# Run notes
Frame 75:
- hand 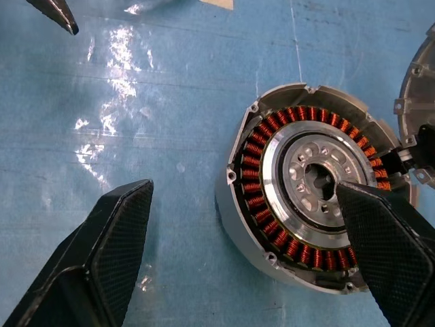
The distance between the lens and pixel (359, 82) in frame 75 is 20.2 cm.
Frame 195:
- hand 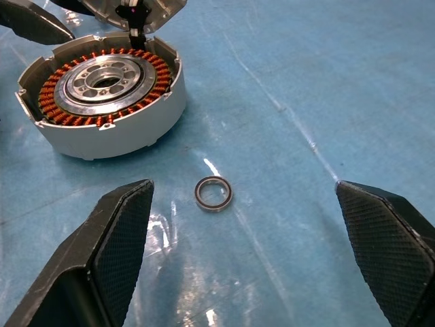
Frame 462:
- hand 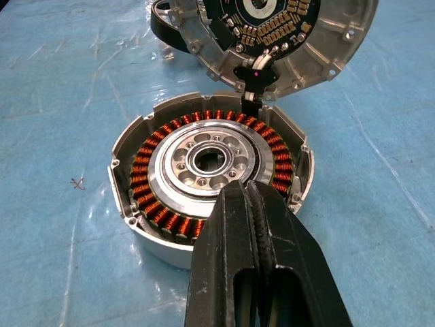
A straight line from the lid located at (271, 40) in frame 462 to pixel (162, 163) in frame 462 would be 7.7 cm long.
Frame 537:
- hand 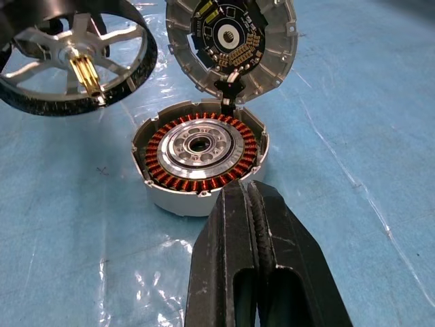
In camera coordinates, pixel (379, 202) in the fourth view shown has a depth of 17.9 cm.
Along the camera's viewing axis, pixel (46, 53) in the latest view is 13.9 cm out.
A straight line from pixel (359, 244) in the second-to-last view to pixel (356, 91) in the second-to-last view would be 12.4 cm long.
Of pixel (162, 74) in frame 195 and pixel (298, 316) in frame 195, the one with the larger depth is pixel (162, 74) in frame 195.
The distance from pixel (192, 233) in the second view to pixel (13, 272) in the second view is 8.5 cm.
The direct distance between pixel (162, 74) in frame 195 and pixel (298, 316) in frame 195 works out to 14.7 cm.
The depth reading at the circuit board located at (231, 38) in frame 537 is 17.8 cm.
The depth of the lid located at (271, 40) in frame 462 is 12.5 cm.
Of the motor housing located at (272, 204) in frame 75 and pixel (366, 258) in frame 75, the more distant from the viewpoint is the motor housing located at (272, 204) in frame 75.
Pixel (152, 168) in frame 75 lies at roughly 13.7 cm from the camera.
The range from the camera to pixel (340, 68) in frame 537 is 30.1 cm.
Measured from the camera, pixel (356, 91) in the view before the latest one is 20.0 cm away.
